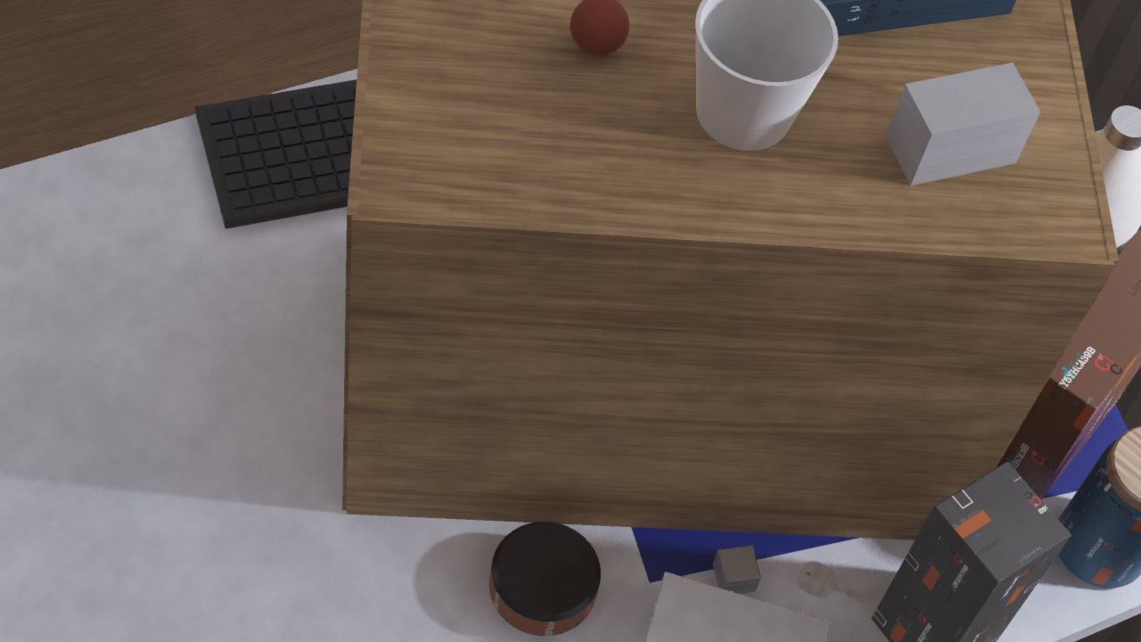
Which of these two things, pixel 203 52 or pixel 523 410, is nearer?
pixel 523 410

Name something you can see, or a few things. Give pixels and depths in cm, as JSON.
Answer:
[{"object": "key", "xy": [824, 582], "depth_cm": 156.5}, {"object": "ball", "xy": [599, 26], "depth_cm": 128.8}]

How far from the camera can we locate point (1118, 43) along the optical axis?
6.241ft

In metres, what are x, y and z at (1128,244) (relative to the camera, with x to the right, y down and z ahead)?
(0.431, -0.059, 1.519)

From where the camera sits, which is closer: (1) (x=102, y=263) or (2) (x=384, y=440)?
(2) (x=384, y=440)

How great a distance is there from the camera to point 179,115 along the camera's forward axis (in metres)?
2.605

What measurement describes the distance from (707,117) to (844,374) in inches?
8.84

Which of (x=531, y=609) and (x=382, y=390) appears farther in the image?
(x=531, y=609)

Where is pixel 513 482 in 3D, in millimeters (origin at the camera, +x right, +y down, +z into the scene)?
(-44, 125, 1515)

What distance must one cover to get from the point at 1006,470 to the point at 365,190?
51.6 centimetres

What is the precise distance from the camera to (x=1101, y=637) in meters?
2.278

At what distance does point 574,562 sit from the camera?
1.517 meters

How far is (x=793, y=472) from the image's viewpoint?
1.501m

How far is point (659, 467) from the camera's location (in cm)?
149.5

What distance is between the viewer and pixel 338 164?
172.3 centimetres

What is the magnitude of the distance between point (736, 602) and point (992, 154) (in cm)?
42.3

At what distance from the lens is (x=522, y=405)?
1.416 m

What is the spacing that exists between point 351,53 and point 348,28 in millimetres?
45
